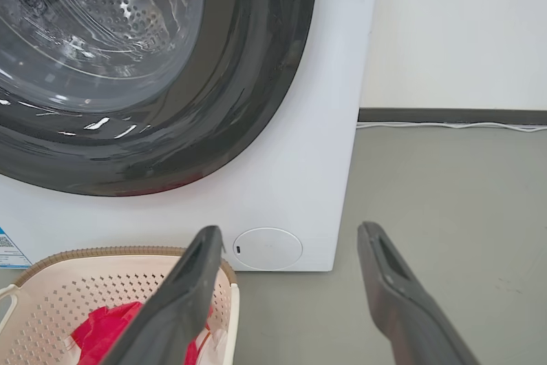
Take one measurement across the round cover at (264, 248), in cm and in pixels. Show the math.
Physical span ≈ 10.1 cm
Opposite edges: (234, 248), (302, 248)
Span in pixels = 302 - 234 = 68 px
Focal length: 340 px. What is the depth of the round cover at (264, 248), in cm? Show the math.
Depth = focal length * physical span / span in pixels = 340 * 10.1 / 68 = 50.5 cm
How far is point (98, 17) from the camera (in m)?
0.350
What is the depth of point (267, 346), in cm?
46.6
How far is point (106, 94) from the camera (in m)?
0.380
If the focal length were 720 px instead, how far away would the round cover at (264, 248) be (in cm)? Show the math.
Depth = focal length * physical span / span in pixels = 720 * 10.1 / 68 = 106.9 cm
